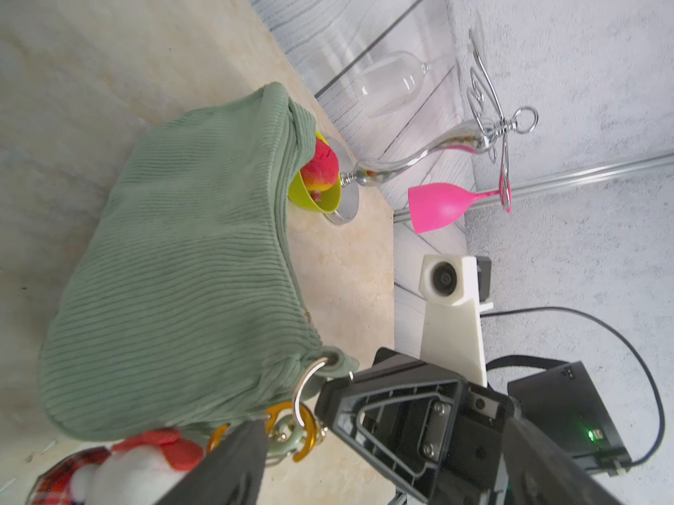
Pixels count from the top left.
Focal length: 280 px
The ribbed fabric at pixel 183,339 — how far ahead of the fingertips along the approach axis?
That'd be 5.3cm.
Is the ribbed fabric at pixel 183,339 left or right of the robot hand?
Confirmed: left.
